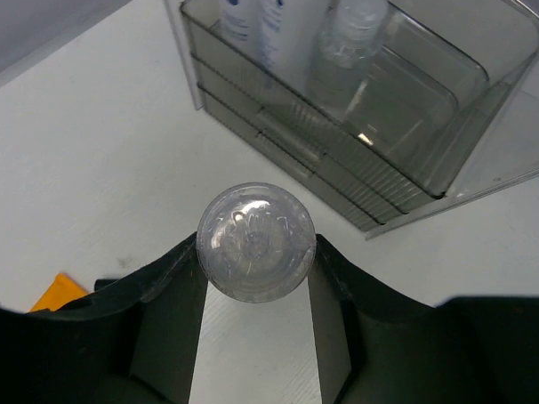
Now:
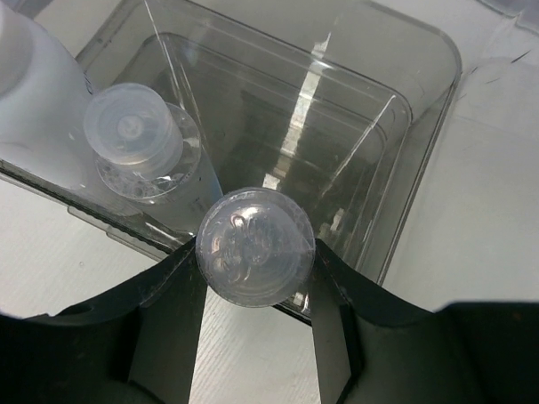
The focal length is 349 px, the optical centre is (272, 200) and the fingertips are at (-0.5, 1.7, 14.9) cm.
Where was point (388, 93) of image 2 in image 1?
[474, 64]
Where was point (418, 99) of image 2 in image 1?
[498, 69]
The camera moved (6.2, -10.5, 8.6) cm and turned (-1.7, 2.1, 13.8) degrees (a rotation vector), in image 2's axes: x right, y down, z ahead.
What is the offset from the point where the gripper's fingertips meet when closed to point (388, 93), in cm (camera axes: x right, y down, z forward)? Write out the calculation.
Same point in image 1: (474, 64)
Lens distortion: small
Without the rotation = (474, 64) rotated by (1.7, -2.1, -13.8) degrees = (421, 12)
Disparity in y = 12 - 93 = -81 px
Pixels from centre = 12 - 200 = -188 px
Depth = (focal length * move down - pixels from centre * move ahead) / disparity = (349 * (-10.5) - (-188) * 8.6) / (-81) = (-3664.5 - (-1616.8)) / (-81) = -2047.7 / (-81) = 25.3 cm
Right of the camera = (x - centre x) * depth / focal length = (388 - 272) * 25.3 / 349 = 8.4 cm
Down from the camera = (y - centre y) * depth / focal length = (93 - 200) * 25.3 / 349 = -7.8 cm
Offset = (right, down, depth) - fingertips = (8.4, -7.8, 25.3) - (-0.5, 1.7, 14.9) = (8.9, -9.5, 10.4) cm
Between the fingers? no
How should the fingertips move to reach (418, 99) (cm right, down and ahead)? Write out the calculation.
Same point in image 1: (498, 69)
Lens distortion: small
Without the rotation = (498, 69) rotated by (1.7, -2.1, -13.8) degrees = (445, 12)
Disparity in y = 12 - 99 = -87 px
Pixels from centre = 12 - 200 = -188 px
Depth = (focal length * move down - pixels from centre * move ahead) / disparity = (349 * (-10.5) - (-188) * 8.6) / (-87) = (-3664.5 - (-1616.8)) / (-87) = -2047.7 / (-87) = 23.5 cm
Right of the camera: about 9.9 cm
Down from the camera: about -6.9 cm
Offset = (right, down, depth) - fingertips = (9.9, -6.9, 23.5) - (-0.5, 1.7, 14.9) = (10.4, -8.6, 8.6) cm
Between the fingers? no
